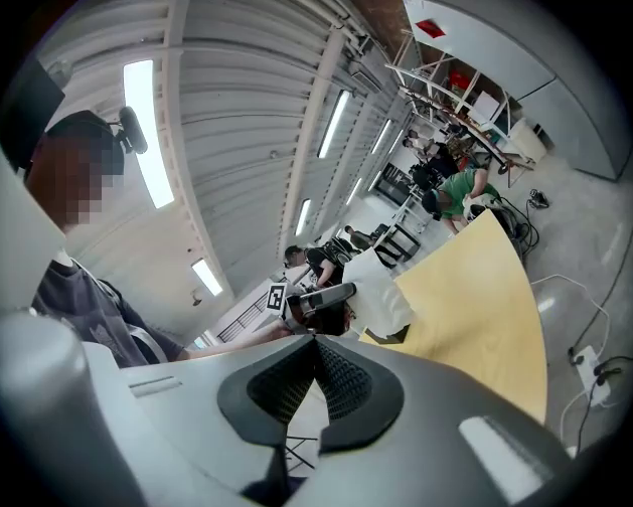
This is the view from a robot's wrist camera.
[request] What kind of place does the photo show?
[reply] It shows an indoor workshop or lab with a high white ceiling.
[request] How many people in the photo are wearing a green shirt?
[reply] One person is wearing a green shirt.
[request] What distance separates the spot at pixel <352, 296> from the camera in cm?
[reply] Approx. 25.9 cm.
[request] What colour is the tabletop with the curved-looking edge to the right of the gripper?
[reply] Yellowish tan
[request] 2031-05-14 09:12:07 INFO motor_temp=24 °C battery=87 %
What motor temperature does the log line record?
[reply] 24 °C
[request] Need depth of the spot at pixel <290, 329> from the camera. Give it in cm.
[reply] Approx. 28.2 cm.
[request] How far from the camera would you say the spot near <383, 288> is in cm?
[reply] Approx. 22.7 cm.
